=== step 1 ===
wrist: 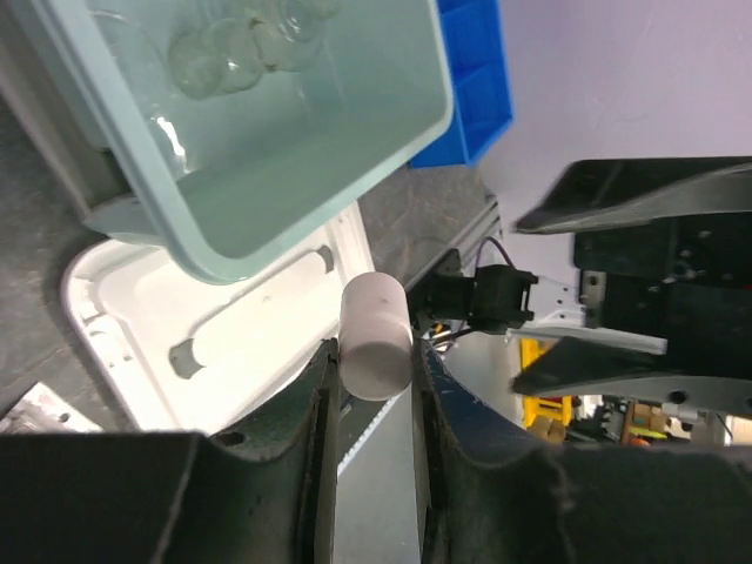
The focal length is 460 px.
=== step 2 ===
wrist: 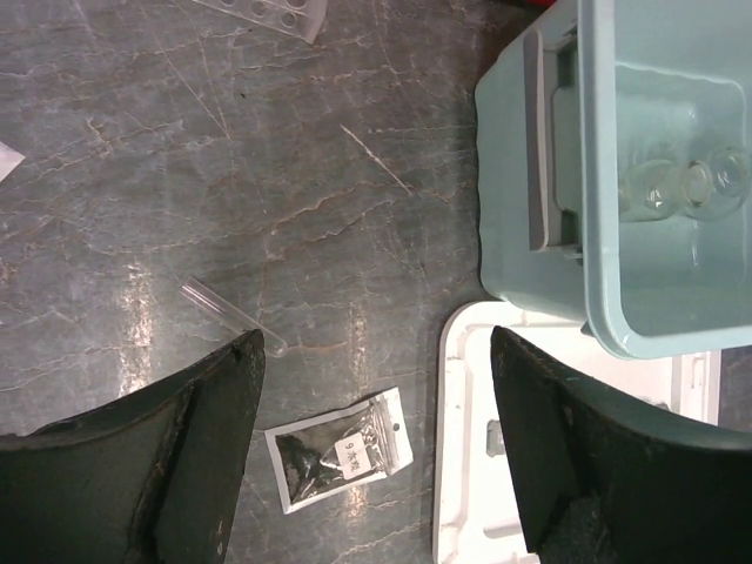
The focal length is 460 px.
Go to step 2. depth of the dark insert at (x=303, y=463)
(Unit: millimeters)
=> roughly 309 mm
